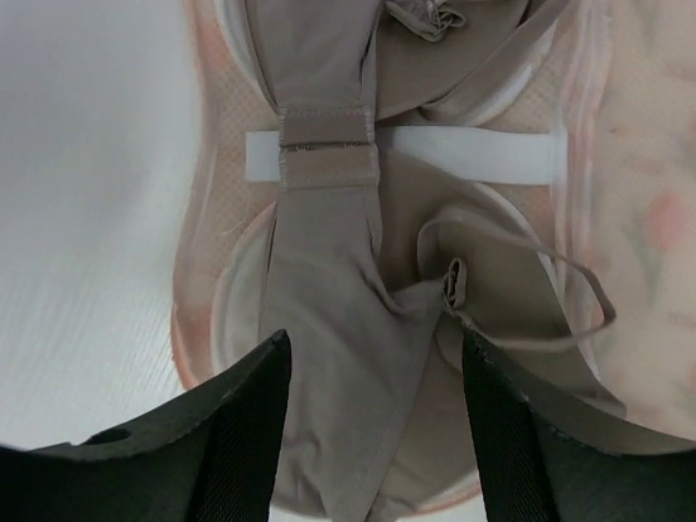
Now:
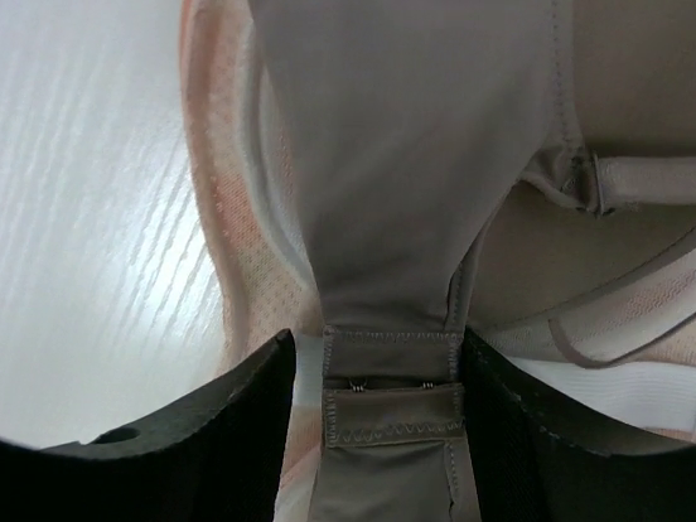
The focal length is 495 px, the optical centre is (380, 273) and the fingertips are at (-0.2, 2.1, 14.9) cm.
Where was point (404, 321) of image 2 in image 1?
[331, 100]
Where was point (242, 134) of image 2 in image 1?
out of view
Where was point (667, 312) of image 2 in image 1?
[506, 90]
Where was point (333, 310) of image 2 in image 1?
[282, 96]
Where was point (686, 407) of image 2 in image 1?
[537, 161]
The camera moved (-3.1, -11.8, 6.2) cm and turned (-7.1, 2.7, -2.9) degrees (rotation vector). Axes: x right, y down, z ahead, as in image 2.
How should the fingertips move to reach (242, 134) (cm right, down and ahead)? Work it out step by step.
Same point in image 1: out of view, so can't triangulate
Depth ≈ 13.8 cm
Right of the camera = (x − centre x) × depth / focal length = (242 − 380) × 13.8 / 495 = -3.8 cm
Down from the camera = (y − centre y) × depth / focal length = (134 − 273) × 13.8 / 495 = -3.9 cm
Offset = (right, down, depth) − fingertips = (-3.8, -3.9, 13.8) − (-0.2, 2.1, 14.9) = (-3.6, -6.0, -1.1) cm
Would the fingertips close on that exact spot? no
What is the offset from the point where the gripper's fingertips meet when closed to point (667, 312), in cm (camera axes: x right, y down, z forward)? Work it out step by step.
Same point in image 1: (506, 90)
Lens distortion: small
With the camera's turn undone = (506, 90) rotated by (7.1, -2.7, 2.9) degrees = (499, 26)
Shift in y = 26 − 312 = -286 px
Pixels from centre = 26 − 273 = -247 px
Depth = (focal length × move down − pixels from centre × move ahead) / shift = (495 × (-11.8) − (-247) × 6.2) / (-286) = (-5841 − (-1531.4)) / (-286) = -4309.6 / (-286) = 15.1 cm
Right of the camera = (x − centre x) × depth / focal length = (667 − 380) × 15.1 / 495 = 8.8 cm
Down from the camera = (y − centre y) × depth / focal length = (312 − 273) × 15.1 / 495 = 1.2 cm
Offset = (right, down, depth) − fingertips = (8.8, 1.2, 15.1) − (-0.2, 2.1, 14.9) = (9.0, -0.9, 0.2) cm
Would the fingertips close on that exact spot? no
